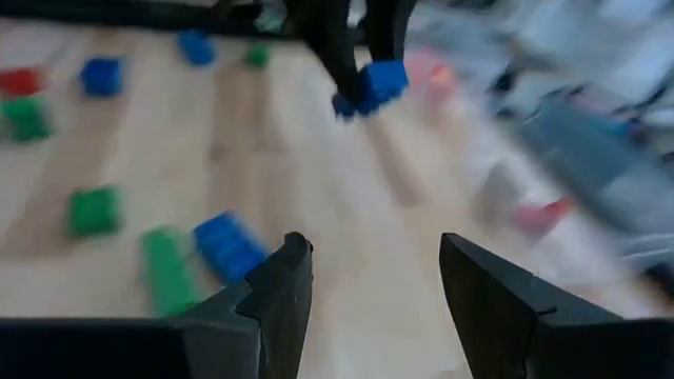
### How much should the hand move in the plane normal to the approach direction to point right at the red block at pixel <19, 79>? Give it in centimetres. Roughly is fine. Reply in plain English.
The in-plane displacement from the gripper axis to the red block at pixel <19, 79> amounts to 35 cm to the left and 4 cm up.

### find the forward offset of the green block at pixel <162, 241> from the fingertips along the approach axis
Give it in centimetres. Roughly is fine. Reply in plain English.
Only counting the approach direction, the green block at pixel <162, 241> is forward of the fingertip plane by 11 cm.

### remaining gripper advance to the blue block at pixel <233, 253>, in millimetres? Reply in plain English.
The axial distance from the jaws to the blue block at pixel <233, 253> is 117 mm.

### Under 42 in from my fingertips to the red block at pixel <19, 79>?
yes

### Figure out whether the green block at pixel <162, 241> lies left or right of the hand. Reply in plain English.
The lateral correction needed for the green block at pixel <162, 241> is to the left.

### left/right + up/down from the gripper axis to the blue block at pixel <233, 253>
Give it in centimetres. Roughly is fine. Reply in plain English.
Aligning the claw with the blue block at pixel <233, 253> in the end effector's frame takes 9 cm to the left and 7 cm down.

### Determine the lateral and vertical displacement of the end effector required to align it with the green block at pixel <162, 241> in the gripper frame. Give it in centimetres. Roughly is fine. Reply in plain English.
The alignment correction needed for the green block at pixel <162, 241> in the tool frame is 13 cm to the left and 6 cm down.

